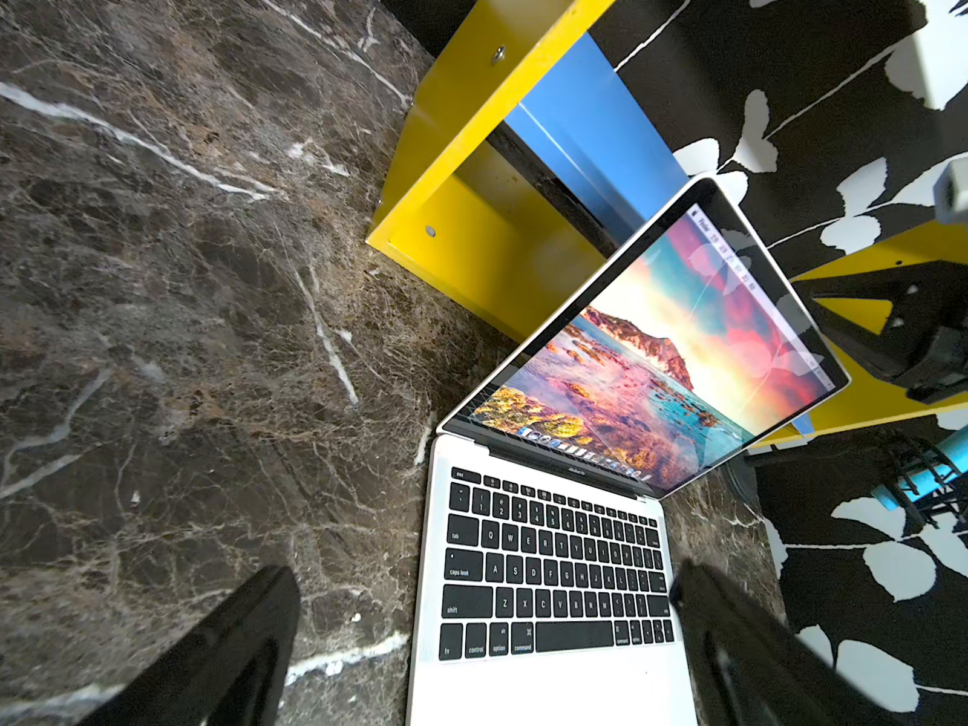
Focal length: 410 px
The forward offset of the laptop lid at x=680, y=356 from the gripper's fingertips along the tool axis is 6.8 inches.
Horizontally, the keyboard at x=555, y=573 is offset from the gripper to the right.
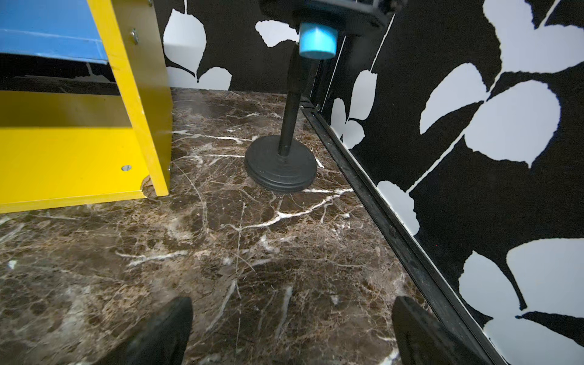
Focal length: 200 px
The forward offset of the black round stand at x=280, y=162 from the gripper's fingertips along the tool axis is 8.5 inches.
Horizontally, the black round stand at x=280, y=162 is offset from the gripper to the left.
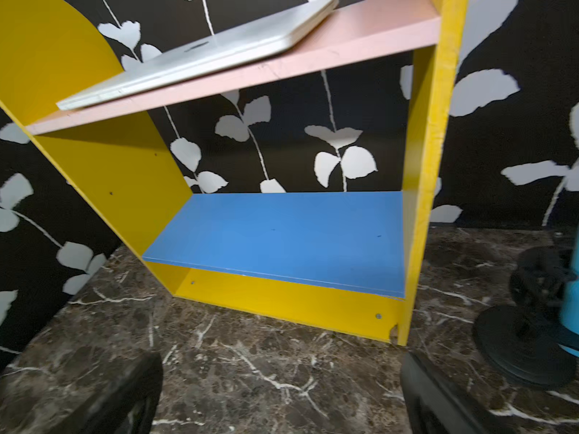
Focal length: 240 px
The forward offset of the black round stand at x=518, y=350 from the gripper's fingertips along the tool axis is 6.9 inches.
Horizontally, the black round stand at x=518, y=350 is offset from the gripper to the right.
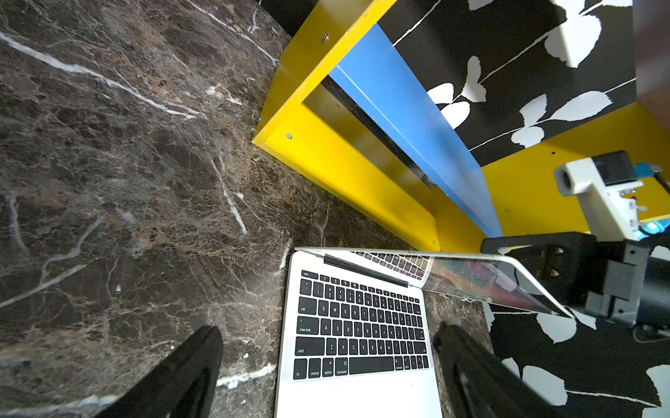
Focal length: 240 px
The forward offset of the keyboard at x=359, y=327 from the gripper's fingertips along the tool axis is 5.8 inches.
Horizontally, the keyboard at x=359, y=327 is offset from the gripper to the right.
